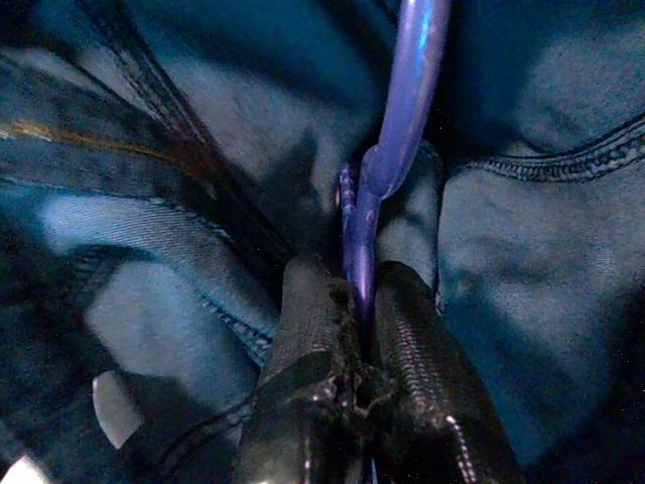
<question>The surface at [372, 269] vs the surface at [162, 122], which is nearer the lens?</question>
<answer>The closer one is the surface at [372, 269].</answer>
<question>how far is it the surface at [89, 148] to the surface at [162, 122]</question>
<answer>I'd say 2.6 cm.</answer>
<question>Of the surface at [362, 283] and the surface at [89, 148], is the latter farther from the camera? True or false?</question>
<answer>true</answer>
